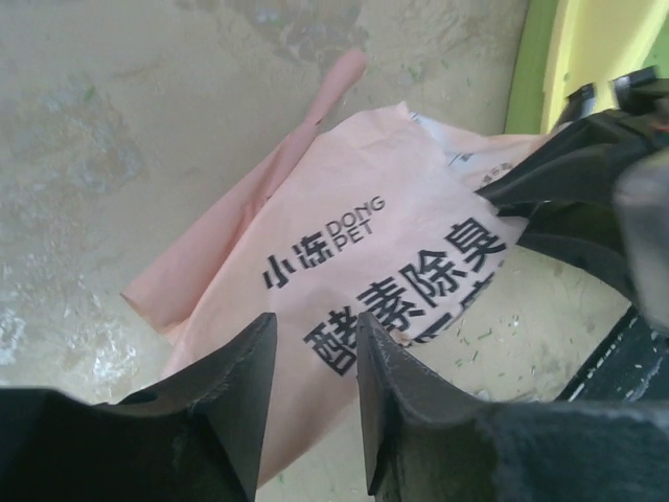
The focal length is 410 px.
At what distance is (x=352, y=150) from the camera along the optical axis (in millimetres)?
194

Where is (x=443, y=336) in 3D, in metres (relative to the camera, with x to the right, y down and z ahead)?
(0.097, 0.076, 0.377)

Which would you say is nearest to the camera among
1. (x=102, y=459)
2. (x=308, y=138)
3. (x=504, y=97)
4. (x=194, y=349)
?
(x=102, y=459)

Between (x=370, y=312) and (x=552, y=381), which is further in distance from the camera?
(x=552, y=381)

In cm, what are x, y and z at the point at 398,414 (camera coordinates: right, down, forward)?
(1.0, 2.7, 6.9)

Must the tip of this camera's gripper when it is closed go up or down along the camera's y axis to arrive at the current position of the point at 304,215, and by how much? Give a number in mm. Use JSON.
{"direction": "up", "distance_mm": 41}

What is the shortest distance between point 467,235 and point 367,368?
0.095 m

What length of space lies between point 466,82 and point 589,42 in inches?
4.20

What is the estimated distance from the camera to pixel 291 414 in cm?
14.8

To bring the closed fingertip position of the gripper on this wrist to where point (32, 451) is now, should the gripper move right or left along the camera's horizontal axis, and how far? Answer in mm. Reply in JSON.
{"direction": "left", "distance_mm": 18}

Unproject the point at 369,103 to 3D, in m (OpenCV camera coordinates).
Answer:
(0.026, -0.133, 0.357)

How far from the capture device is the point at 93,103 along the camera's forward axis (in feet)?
0.918

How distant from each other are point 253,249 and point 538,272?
0.354m

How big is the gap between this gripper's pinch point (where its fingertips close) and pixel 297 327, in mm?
15

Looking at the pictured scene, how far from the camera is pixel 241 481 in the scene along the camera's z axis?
0.319ft

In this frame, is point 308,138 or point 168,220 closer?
point 308,138

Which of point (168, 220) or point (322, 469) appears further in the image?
point (322, 469)

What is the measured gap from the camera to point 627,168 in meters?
0.123

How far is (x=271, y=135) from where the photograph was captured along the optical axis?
324mm

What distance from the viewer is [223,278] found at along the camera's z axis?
15.9 centimetres

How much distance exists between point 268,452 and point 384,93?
1.026ft

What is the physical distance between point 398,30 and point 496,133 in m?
0.137

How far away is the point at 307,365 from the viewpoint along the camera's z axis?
0.155 m

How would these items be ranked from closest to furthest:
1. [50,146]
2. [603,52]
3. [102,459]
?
[102,459] → [50,146] → [603,52]

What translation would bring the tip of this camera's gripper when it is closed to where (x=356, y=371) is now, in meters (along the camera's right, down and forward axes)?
(0.015, 0.021, 0.010)

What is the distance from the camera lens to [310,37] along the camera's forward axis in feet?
1.111

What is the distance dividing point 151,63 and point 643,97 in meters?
0.302
